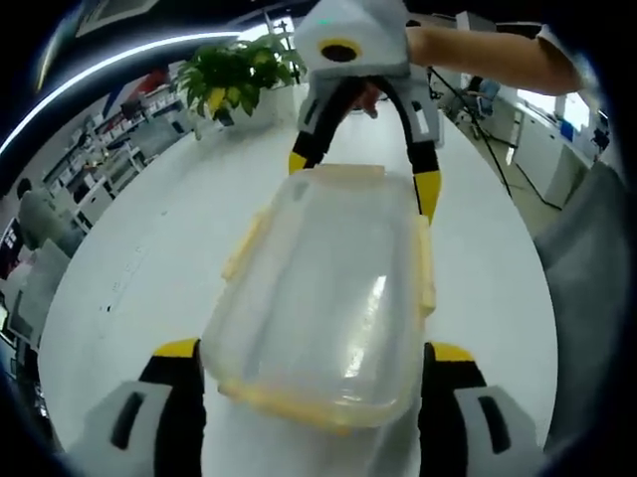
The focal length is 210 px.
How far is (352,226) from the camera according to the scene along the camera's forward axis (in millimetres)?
124

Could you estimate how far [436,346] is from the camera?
8.5 centimetres

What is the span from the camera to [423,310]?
3.59 inches

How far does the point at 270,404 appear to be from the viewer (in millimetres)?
67

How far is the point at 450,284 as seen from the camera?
0.160m

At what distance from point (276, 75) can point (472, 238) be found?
56.9cm

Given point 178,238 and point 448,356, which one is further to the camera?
point 178,238

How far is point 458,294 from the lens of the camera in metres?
0.153

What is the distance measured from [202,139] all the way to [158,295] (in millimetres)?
690

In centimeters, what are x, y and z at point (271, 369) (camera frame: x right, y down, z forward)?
(-1.9, 5.4, 7.9)

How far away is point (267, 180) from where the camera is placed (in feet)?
1.046

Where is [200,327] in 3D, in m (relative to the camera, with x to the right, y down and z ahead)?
(-0.112, 0.080, 0.174)

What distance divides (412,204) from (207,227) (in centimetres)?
25.9

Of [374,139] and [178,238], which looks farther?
[374,139]

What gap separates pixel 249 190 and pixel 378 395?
313 millimetres

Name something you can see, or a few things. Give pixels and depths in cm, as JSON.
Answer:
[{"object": "table", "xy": [159, 238], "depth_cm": 28.0}, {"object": "container", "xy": [327, 298], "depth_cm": 10.1}, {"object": "plant", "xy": [231, 79], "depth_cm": 35.3}]

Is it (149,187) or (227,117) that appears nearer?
(149,187)

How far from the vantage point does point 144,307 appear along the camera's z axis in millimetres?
196
